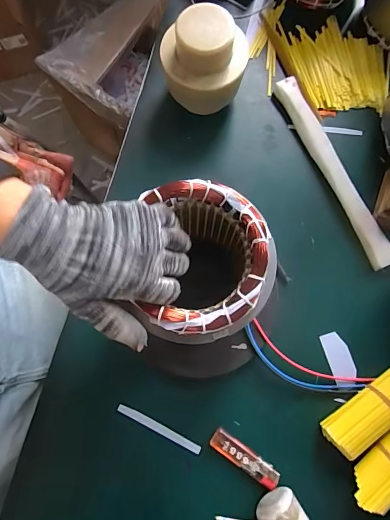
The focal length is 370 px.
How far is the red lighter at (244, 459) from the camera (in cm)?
42.8
